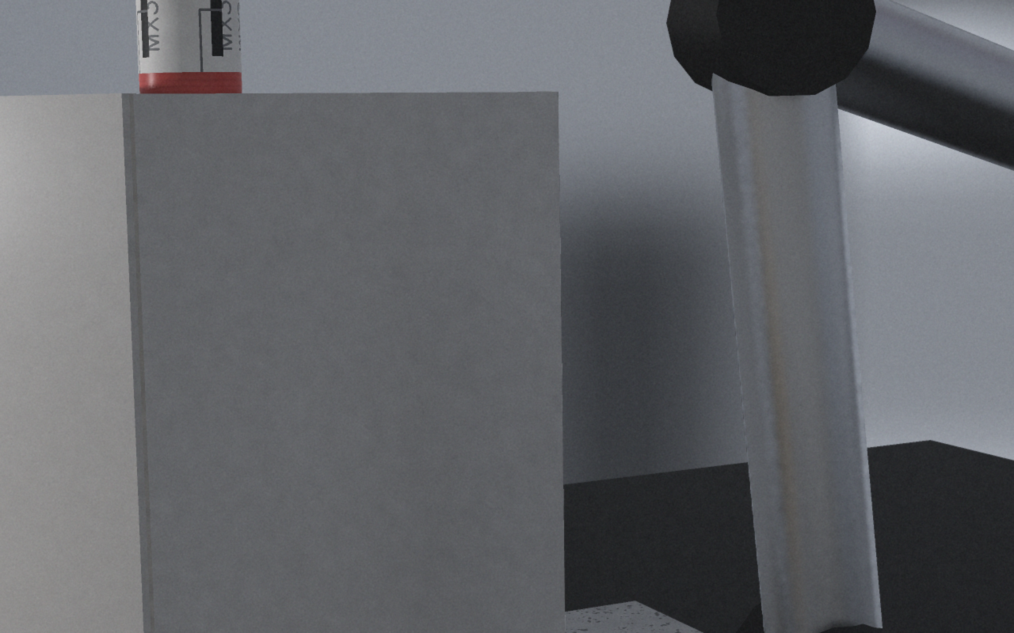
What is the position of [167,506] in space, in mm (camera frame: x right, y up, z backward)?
(-213, -119, -1126)

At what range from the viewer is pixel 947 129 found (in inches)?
46.43

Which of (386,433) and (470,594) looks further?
(470,594)

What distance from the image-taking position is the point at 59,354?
3.714 feet

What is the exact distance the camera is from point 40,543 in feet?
3.804

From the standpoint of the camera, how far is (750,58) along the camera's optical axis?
41.63 inches

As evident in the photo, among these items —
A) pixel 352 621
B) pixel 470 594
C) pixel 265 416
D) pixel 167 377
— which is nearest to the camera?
pixel 167 377

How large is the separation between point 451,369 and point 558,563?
246 mm

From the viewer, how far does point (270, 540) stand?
1213 millimetres

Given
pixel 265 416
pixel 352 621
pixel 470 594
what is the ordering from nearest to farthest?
pixel 265 416
pixel 352 621
pixel 470 594

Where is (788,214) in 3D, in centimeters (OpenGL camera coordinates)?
(17.1, 6.2, -109.1)

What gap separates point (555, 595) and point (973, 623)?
11.608ft

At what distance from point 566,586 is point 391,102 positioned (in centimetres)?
406.4

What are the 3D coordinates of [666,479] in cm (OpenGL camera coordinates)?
(59.6, -61.0, -671.1)

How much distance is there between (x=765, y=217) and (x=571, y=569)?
4.428m

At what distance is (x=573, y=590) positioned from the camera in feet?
17.078

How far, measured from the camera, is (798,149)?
42.76 inches

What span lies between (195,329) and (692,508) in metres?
5.205

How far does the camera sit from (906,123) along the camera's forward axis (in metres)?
1.168

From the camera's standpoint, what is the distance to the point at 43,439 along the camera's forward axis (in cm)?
114.8

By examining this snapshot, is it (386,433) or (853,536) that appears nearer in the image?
(853,536)

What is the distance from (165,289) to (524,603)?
20.19 inches

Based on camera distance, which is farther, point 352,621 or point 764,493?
point 352,621
